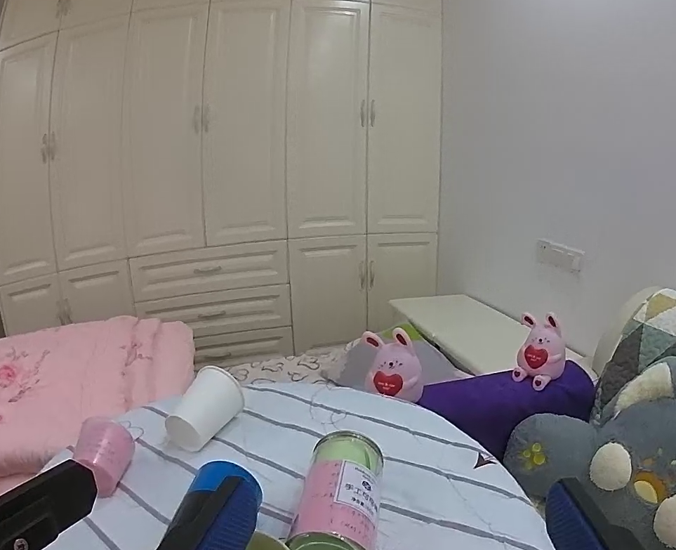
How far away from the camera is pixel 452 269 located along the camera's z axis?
211.2 centimetres

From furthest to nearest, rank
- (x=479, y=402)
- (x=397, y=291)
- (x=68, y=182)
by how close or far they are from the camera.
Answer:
(x=397, y=291)
(x=68, y=182)
(x=479, y=402)

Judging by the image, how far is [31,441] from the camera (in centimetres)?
72.3

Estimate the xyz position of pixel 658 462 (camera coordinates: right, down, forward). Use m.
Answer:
(0.534, 0.290, 0.527)

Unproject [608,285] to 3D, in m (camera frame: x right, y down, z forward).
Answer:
(0.798, -0.003, 1.115)

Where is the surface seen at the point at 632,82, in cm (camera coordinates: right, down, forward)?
(79.5, -61.5, 95.4)

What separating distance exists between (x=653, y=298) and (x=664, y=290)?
0.053m

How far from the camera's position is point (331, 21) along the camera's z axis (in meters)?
1.911

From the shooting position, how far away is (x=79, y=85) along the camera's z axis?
168.8cm

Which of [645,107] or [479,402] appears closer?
[479,402]

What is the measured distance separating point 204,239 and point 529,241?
141.3 cm

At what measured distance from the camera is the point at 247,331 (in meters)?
2.103

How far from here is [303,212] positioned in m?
2.073

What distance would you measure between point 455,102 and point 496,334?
1184 mm

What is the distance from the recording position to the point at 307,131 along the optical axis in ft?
6.570

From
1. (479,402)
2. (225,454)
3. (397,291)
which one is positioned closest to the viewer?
(225,454)

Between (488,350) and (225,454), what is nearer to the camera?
(225,454)

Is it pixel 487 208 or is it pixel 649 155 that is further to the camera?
pixel 487 208

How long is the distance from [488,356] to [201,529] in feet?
4.278

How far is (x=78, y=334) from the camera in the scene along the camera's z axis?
1.364 meters

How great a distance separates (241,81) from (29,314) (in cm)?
151.8

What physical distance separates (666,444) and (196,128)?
205.8 cm

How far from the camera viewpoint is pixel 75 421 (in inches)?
32.44
